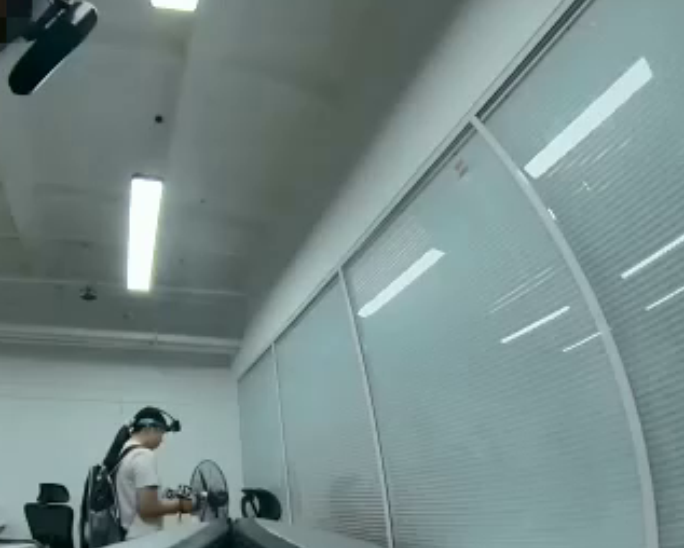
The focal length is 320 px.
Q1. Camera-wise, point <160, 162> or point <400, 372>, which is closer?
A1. point <400, 372>

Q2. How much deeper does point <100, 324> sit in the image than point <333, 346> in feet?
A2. ~3.4 ft

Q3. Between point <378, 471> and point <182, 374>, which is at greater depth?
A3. point <182, 374>

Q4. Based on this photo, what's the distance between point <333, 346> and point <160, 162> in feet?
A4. ~7.6 ft

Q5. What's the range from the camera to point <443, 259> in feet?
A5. ~5.2 ft

